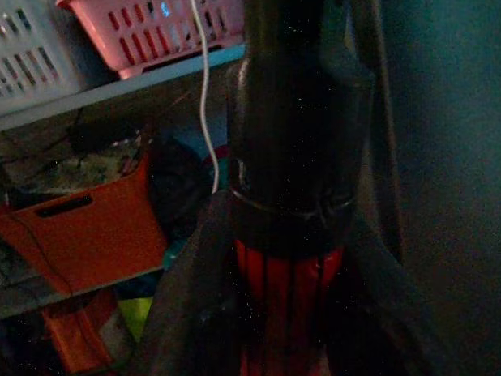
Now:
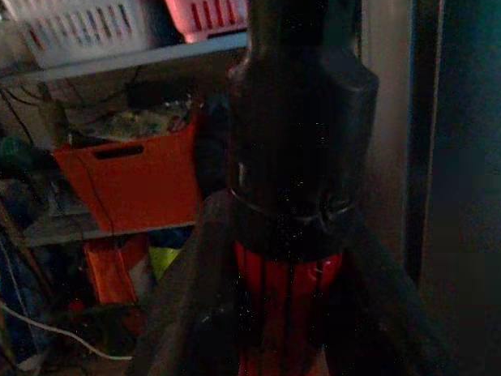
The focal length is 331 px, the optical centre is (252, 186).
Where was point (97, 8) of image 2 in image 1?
[14, 55]
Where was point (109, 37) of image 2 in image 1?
[33, 84]
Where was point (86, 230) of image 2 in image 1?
[41, 296]
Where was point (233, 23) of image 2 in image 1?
[168, 53]
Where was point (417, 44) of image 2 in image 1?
[360, 53]
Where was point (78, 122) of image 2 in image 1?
[18, 178]
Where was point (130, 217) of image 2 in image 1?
[90, 273]
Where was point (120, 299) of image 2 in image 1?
[92, 365]
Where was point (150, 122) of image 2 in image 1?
[98, 167]
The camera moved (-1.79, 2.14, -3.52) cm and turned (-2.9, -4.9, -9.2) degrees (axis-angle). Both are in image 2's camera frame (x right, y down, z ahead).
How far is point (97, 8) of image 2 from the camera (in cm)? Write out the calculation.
Match in image 1: (14, 55)
Lens distortion: small
Without the rotation = (14, 55) rotated by (2.9, 4.9, 9.2) degrees = (74, 9)
Disparity in x = 74 - 97 = -23 px
Pixels from centre = 74 - 252 = -178 px
Depth = (focal length × move right - pixels from centre × move ahead) / disparity = (331 × (-1.79) - (-178) × (-3.52)) / (-23) = (-592.49 - 626.56) / (-23) = -1219.05 / (-23) = 53.0 cm
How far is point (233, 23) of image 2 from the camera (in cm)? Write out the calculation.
Match in image 1: (168, 53)
Lens distortion: small
Without the rotation = (168, 53) rotated by (2.9, 4.9, 9.2) degrees = (220, 26)
Disparity in x = 220 - 233 = -13 px
Pixels from centre = 220 - 252 = -32 px
Depth = (focal length × move right - pixels from centre × move ahead) / disparity = (331 × (-1.79) - (-32) × (-3.52)) / (-13) = (-592.49 - 112.64) / (-13) = -705.13 / (-13) = 54.2 cm
